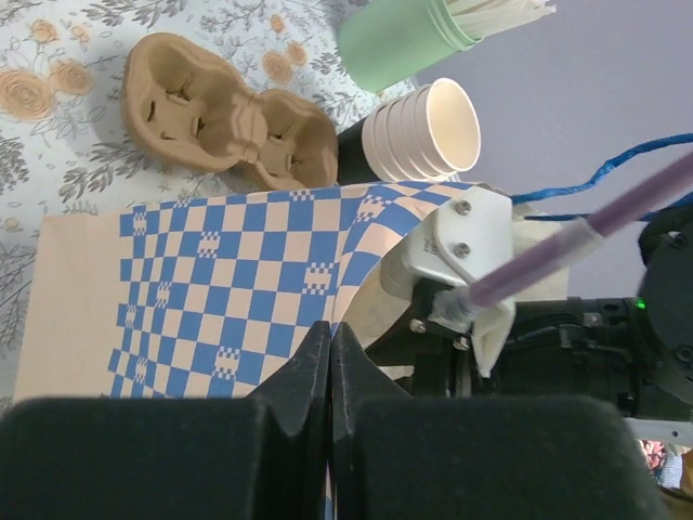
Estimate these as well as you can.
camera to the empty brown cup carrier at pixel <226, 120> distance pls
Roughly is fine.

416 millimetres

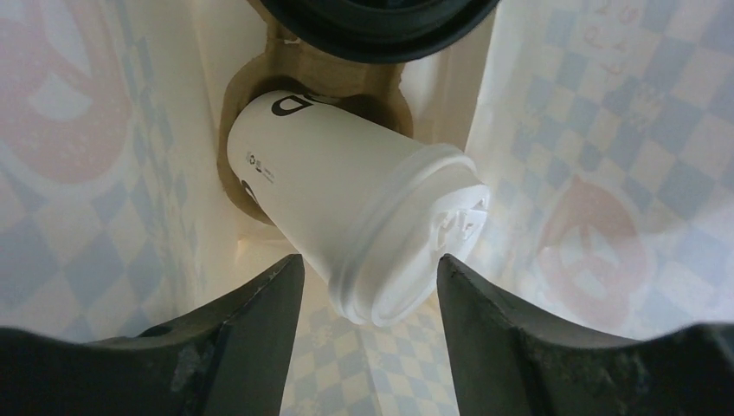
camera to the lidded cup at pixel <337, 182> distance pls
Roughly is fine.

164 millimetres

